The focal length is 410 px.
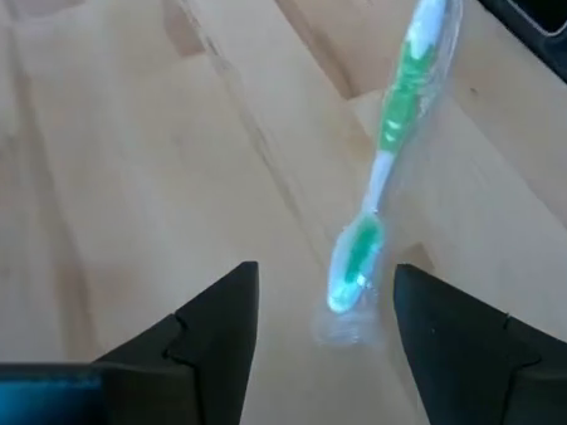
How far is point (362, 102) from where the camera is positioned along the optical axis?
0.590ft

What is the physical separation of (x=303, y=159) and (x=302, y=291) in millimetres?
55

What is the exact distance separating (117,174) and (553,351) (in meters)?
0.156

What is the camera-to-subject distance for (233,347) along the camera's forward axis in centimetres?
7.7

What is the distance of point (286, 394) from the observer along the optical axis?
4.96 inches

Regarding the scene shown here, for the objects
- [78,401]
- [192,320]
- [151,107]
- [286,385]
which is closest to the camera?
[78,401]

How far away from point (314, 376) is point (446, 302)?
0.207 feet

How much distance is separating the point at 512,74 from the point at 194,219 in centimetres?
15.7

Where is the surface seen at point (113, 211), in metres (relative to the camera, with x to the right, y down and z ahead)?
(-0.066, 0.000, 0.158)

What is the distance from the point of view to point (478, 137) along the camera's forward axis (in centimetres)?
16.9

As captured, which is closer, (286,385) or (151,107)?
(286,385)

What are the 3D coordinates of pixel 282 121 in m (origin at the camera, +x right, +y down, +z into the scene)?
(0.000, -0.039, 0.176)

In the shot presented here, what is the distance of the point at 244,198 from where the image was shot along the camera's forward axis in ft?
0.523

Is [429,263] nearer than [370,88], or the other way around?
[429,263]

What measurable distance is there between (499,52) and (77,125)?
0.647 feet

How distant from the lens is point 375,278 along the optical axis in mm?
141

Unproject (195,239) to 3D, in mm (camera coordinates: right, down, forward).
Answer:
(-33, 10, 152)

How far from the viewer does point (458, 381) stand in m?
0.073

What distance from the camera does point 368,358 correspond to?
0.130m

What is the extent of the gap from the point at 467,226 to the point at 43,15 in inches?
9.01

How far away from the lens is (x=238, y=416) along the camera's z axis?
0.084 meters

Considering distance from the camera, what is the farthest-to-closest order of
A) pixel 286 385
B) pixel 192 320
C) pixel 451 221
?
1. pixel 451 221
2. pixel 286 385
3. pixel 192 320

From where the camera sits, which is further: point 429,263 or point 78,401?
point 429,263
